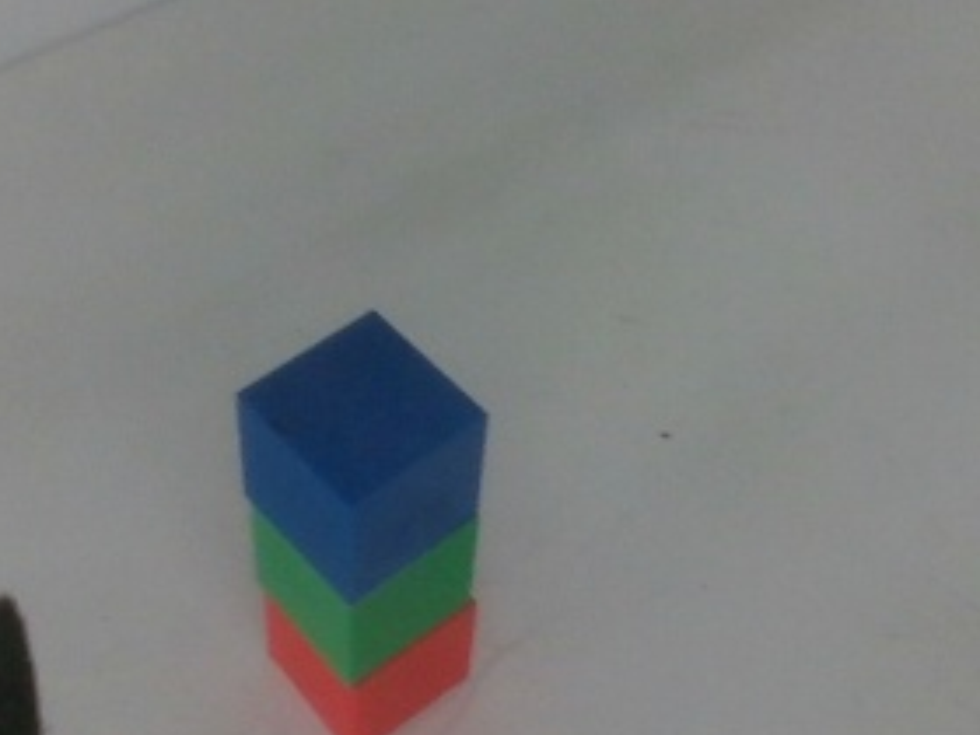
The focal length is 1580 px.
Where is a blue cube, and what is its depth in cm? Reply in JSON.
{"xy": [362, 428], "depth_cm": 43.8}
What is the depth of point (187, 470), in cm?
62.5
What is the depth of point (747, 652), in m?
0.578
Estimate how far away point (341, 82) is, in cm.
79.4
